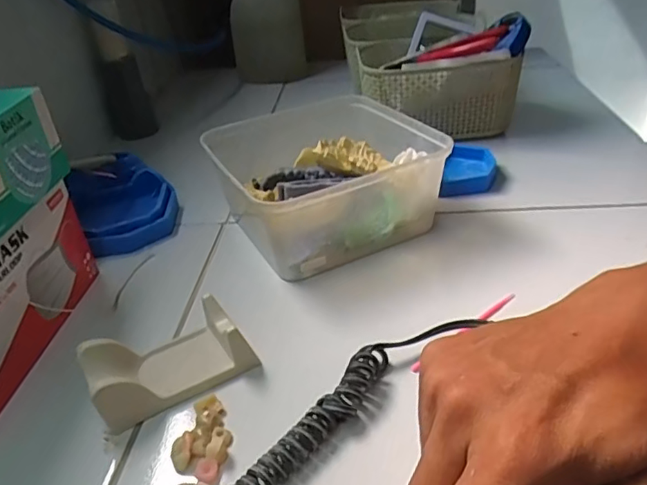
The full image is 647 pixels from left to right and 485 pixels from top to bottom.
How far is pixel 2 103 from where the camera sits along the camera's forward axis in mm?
324

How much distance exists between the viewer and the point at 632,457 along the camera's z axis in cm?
17.2

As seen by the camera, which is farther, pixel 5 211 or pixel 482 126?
pixel 482 126

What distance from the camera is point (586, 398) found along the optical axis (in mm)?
186

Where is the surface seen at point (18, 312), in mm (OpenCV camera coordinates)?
(-180, 41, 319)

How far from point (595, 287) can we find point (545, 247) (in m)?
0.166

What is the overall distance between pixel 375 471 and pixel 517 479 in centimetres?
10.4

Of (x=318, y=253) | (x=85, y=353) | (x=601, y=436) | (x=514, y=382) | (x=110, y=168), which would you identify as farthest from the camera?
(x=110, y=168)

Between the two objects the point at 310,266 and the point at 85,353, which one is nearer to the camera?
the point at 85,353

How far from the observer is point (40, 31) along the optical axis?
0.568 meters

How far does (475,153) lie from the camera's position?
510mm

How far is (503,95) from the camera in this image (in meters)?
0.541

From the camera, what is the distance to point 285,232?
0.365 m

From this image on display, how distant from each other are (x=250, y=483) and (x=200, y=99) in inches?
24.70

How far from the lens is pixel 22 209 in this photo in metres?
0.328

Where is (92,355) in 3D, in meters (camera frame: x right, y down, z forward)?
(-0.131, 0.064, 0.306)

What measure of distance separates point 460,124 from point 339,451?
0.386 m

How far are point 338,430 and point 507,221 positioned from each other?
0.781 feet

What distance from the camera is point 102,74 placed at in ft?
2.018

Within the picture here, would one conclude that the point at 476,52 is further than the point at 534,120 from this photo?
No

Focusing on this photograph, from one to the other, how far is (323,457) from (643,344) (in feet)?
0.510

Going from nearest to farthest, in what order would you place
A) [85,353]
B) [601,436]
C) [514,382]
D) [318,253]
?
1. [601,436]
2. [514,382]
3. [85,353]
4. [318,253]

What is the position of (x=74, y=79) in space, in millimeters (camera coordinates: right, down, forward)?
(-280, -183, 606)
